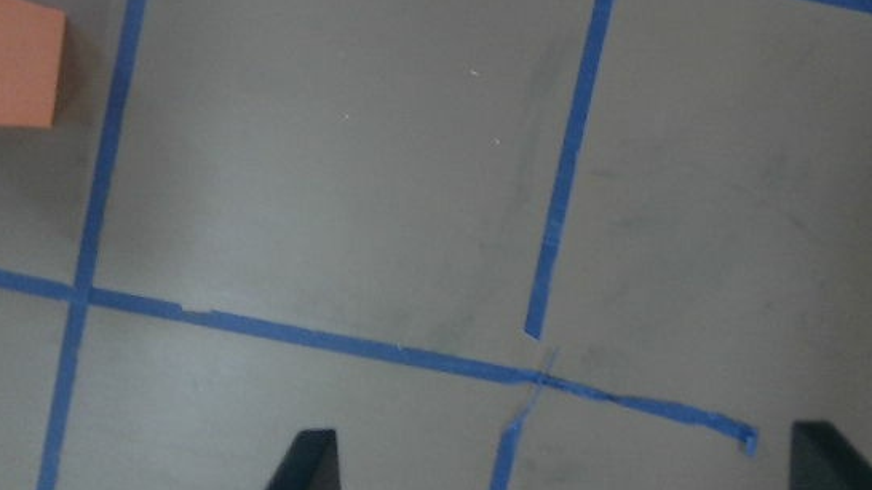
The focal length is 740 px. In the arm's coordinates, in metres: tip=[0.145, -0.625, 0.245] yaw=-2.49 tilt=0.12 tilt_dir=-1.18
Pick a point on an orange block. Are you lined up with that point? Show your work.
Orange block: at (27, 31)
Going straight down, the gripper lands at: (517, 287)
Offset right in the image ≈ -0.243 m
Offset up in the image ≈ 0.138 m
Image right, in the arm's axes = (cos(yaw), sin(yaw)) = (cos(-2.49), sin(-2.49)) = (-0.795, -0.606)
Image up, in the arm's axes = (-sin(yaw), cos(yaw)) = (0.606, -0.795)
Move = offset right × image right + offset up × image up = -0.243 × (-0.795, -0.606) + 0.138 × (0.606, -0.795) = (0.277, 0.038) m
Target = tip + move = (0.145, -0.625) + (0.277, 0.038) = (0.422, -0.587) m
Length of the move = √(0.277² + 0.038²) = 0.280 m
Lined up (within 0.02 m)? 0.280 ≥ 0.02, so no
